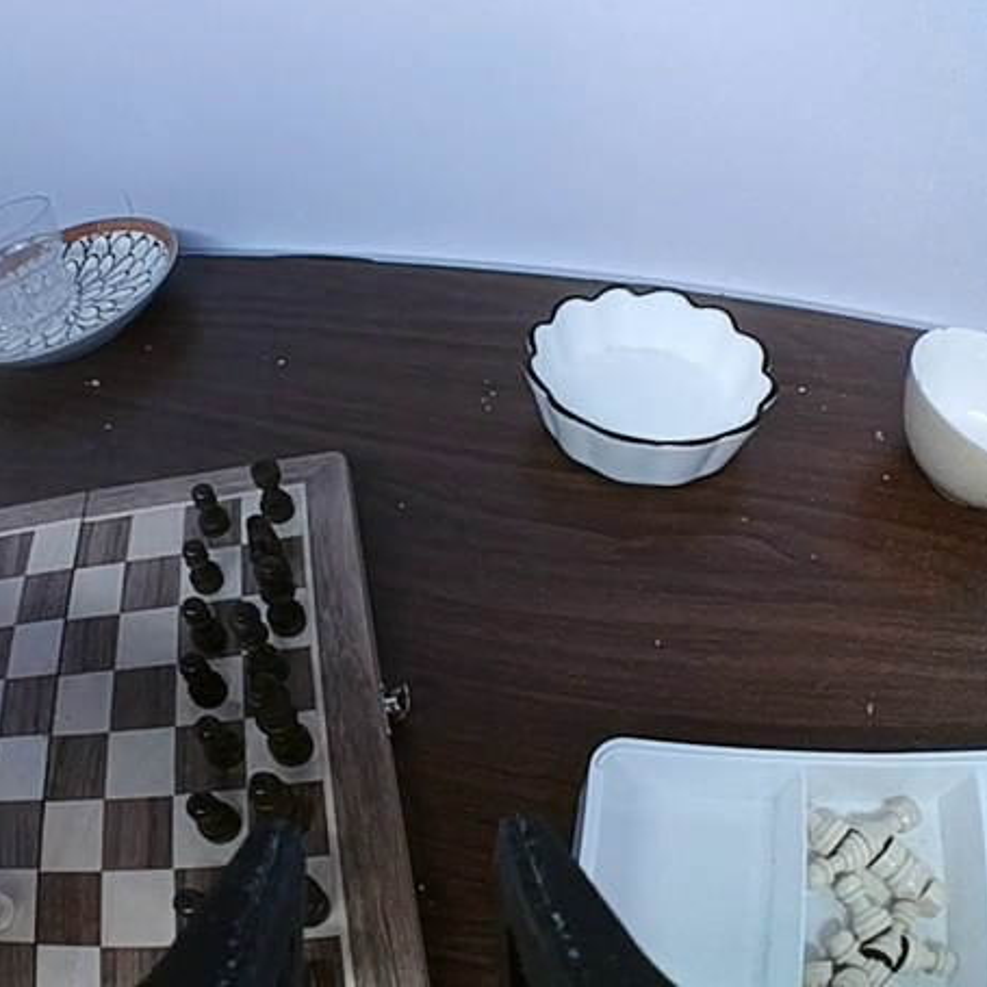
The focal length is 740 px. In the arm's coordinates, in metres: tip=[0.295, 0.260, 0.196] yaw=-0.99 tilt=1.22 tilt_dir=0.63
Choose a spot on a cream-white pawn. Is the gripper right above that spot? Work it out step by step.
Cream-white pawn: at (870, 920)
Where the gripper would land: (466, 979)
Gap right in the picture ≈ 0.152 m
Gap up in the picture ≈ -0.007 m, after correcting for the viewing angle (in raw pixels, the point is above the landing spot)
Picture right, in the arm's axes = (cos(yaw), sin(yaw)) = (cos(-0.99), sin(-0.99)) = (0.549, -0.836)
Picture up, in the arm's axes = (-sin(yaw), cos(yaw)) = (0.836, 0.549)
Move = gap right × picture right + gap up × picture up = 0.152 × (0.549, -0.836) + (-0.007) × (0.836, 0.549) = (0.078, -0.131) m
Target = tip + move = (0.295, 0.260) + (0.078, -0.131) = (0.373, 0.129) m
Distance to move = √(0.078² + (-0.131)²) = 0.152 m
Lined up (within 0.02 m)? 0.152 ≥ 0.02, so no
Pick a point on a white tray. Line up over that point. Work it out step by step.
White tray: at (693, 829)
Where the gripper would land: (466, 979)
Gap right in the picture ≈ 0.091 m
Gap up in the picture ≈ 0.049 m
Picture right, in the arm's axes = (cos(yaw), sin(yaw)) = (cos(-0.99), sin(-0.99)) = (0.549, -0.836)
Picture up, in the arm's axes = (-sin(yaw), cos(yaw)) = (0.836, 0.549)
Move = gap right × picture right + gap up × picture up = 0.091 × (0.549, -0.836) + 0.049 × (0.836, 0.549) = (0.091, -0.049) m
Target = tip + move = (0.295, 0.260) + (0.091, -0.049) = (0.386, 0.211) m
Distance to move = √(0.091² + (-0.049)²) = 0.103 m
Lined up before moving (within 0.02 m)? 0.103 ≥ 0.02, so no
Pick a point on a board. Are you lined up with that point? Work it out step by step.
Board: at (70, 641)
Where the gripper would land: (466, 979)
Gap right in the picture ≈ -0.172 m
Gap up in the picture ≈ 0.140 m
Picture right, in the arm's axes = (cos(yaw), sin(yaw)) = (cos(-0.99), sin(-0.99)) = (0.549, -0.836)
Picture up, in the arm's axes = (-sin(yaw), cos(yaw)) = (0.836, 0.549)
Move = gap right × picture right + gap up × picture up = -0.172 × (0.549, -0.836) + 0.140 × (0.836, 0.549) = (0.023, 0.221) m
Target = tip + move = (0.295, 0.260) + (0.023, 0.221) = (0.318, 0.481) m
Distance to move = √(0.023² + 0.221²) = 0.222 m
Lined up (within 0.02 m)? 0.222 ≥ 0.02, so no
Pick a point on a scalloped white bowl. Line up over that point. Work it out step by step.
Scalloped white bowl: at (649, 385)
Where the gripper would land: (466, 979)
Gap right in the picture ≈ 0.132 m
Gap up in the picture ≈ 0.305 m
Picture right, in the arm's axes = (cos(yaw), sin(yaw)) = (cos(-0.99), sin(-0.99)) = (0.549, -0.836)
Picture up, in the arm's axes = (-sin(yaw), cos(yaw)) = (0.836, 0.549)
Move = gap right × picture right + gap up × picture up = 0.132 × (0.549, -0.836) + 0.305 × (0.836, 0.549) = (0.327, 0.057) m
Target = tip + move = (0.295, 0.260) + (0.327, 0.057) = (0.622, 0.317) m
Distance to move = √(0.327² + 0.057²) = 0.332 m
Lined up before moving (within 0.02 m)? 0.332 ≥ 0.02, so no
